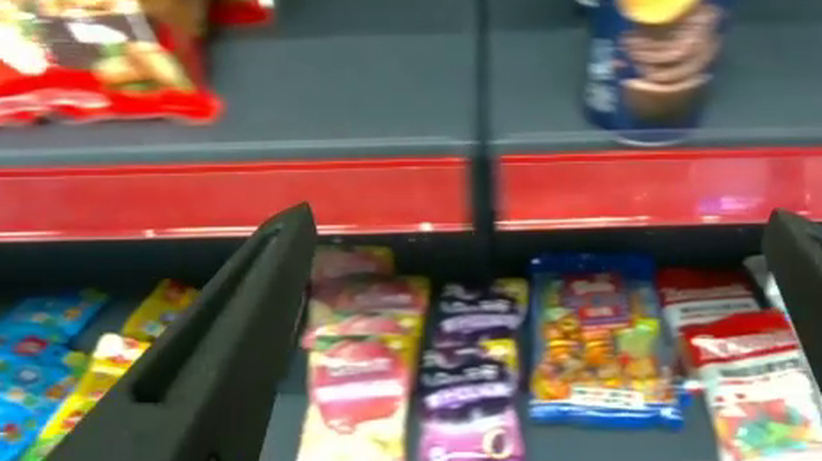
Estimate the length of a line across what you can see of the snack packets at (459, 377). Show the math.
True size ≈ 11.7 cm
Edge pixels: (417, 377), (520, 379)
Apparent size = √((520 − 417)² + (379 − 377)²) = 103 px
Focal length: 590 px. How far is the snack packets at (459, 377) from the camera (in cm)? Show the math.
Depth = focal length × true size ÷ apparent size = 590 × 11.7 ÷ 103 = 67.0 cm
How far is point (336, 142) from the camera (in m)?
0.312
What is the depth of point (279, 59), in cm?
38.5
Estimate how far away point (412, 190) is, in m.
0.309
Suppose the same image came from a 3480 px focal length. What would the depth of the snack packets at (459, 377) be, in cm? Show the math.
Depth = focal length × true size ÷ apparent size = 3480 × 11.7 ÷ 103 = 395.3 cm
